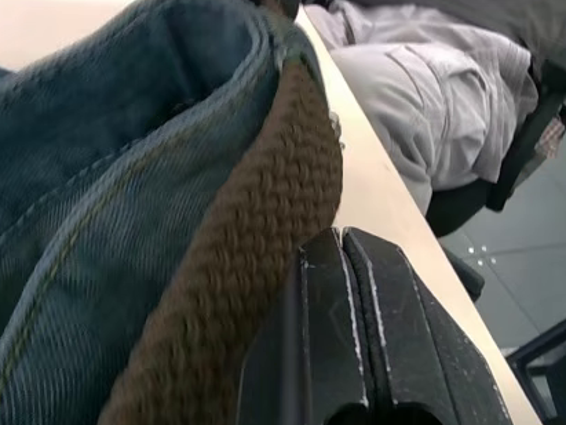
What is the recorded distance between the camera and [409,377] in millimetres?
60

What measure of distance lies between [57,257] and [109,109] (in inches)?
2.41

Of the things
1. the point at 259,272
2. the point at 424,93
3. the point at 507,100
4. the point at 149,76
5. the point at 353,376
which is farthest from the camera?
the point at 507,100

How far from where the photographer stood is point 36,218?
0.127 m

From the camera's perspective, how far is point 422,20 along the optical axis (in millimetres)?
875

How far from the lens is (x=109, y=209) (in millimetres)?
92

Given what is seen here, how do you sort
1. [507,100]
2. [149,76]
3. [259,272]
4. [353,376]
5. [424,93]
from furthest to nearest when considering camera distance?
[507,100], [424,93], [149,76], [259,272], [353,376]

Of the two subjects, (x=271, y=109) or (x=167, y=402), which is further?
(x=271, y=109)

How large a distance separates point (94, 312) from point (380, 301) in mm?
45

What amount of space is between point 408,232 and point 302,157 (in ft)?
0.469

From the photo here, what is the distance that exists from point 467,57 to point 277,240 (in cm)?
77.2

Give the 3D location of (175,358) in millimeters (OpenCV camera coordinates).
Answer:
(-14, 19, 70)

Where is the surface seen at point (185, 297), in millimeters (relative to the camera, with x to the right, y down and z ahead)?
(-13, 11, 74)

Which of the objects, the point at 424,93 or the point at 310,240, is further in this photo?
the point at 424,93

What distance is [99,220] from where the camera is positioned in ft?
0.299

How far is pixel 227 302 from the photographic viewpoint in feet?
0.251

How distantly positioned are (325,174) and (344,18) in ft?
2.942

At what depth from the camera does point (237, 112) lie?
10.7 cm

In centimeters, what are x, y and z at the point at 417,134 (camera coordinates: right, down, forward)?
(16.1, -9.3, 64.4)

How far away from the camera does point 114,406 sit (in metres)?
0.067

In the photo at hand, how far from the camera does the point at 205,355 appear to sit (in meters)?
0.073

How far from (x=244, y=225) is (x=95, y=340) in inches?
1.15

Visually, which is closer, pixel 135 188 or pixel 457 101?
pixel 135 188
